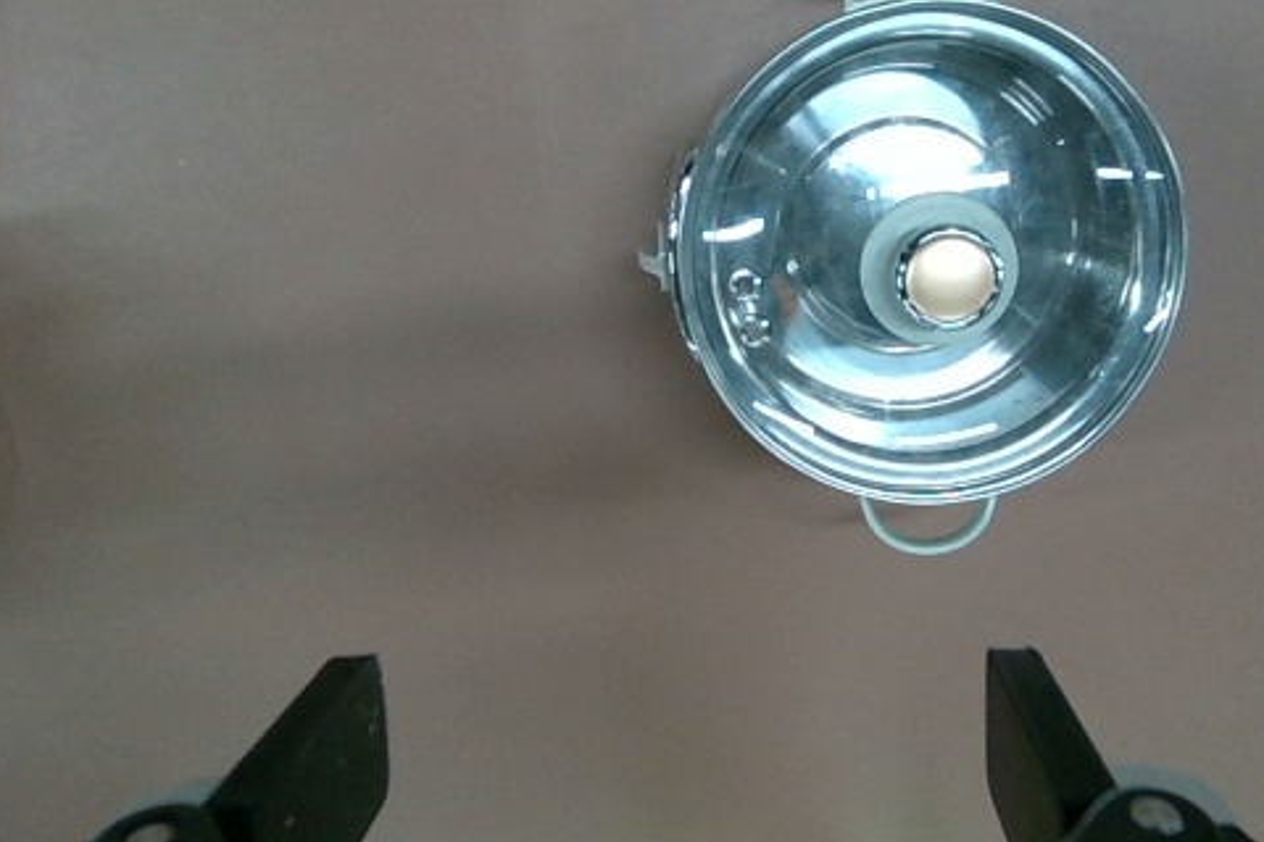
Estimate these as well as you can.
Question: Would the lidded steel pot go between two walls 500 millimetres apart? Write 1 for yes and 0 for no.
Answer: 1

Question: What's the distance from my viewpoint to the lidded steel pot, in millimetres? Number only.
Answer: 431

